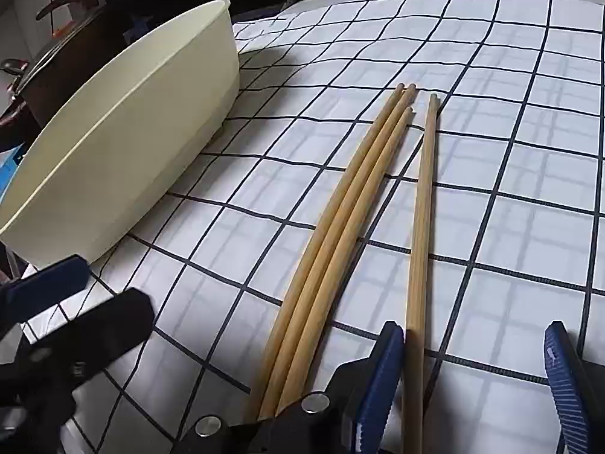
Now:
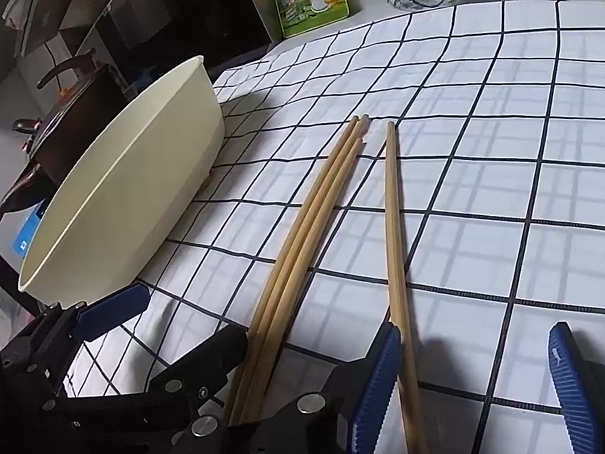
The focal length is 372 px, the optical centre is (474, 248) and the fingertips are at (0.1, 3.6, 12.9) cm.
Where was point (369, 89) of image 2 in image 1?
[410, 60]
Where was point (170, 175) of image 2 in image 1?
[182, 121]
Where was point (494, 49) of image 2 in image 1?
[539, 41]
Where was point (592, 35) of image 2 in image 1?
out of view
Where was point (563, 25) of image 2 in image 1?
out of view
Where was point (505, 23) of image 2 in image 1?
[550, 17]
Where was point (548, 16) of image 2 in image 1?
[595, 19]
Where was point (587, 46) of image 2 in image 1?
out of view
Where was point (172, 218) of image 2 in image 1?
[178, 169]
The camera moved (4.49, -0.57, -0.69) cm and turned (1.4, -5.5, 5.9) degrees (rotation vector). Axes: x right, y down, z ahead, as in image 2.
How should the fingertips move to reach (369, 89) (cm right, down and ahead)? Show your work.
In image 1: (410, 60)
Lens distortion: large, but it has little effect on this depth
Without the rotation = (410, 60) rotated by (-1.4, 5.5, -5.9) degrees = (429, 79)
Shift in x = 429 - 369 = 60 px
Pixels from centre = 429 - 474 = -45 px
Depth = (focal length * move right - pixels from centre * move ahead) / shift = (372 * 4.49 - (-45) * (-0.69)) / 60 = (1670.28 - 31.05) / 60 = 1639.23 / 60 = 27.3 cm
Right of the camera ~ -8.5 cm
Down from the camera ~ -12.8 cm
Offset = (right, down, depth) - fingertips = (-8.5, -12.8, 27.3) - (0.1, 3.6, 12.9) = (-8.6, -16.4, 14.4) cm
Between the fingers? no
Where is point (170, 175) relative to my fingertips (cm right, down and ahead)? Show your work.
In image 1: (182, 121)
Lens distortion: too large to triangulate
Depth ~ 19.5 cm
Right of the camera ~ -21.7 cm
Down from the camera ~ -5.1 cm
Offset = (right, down, depth) - fingertips = (-21.7, -5.1, 19.5) - (0.1, 3.6, 12.9) = (-21.8, -8.7, 6.6) cm
Between the fingers? no
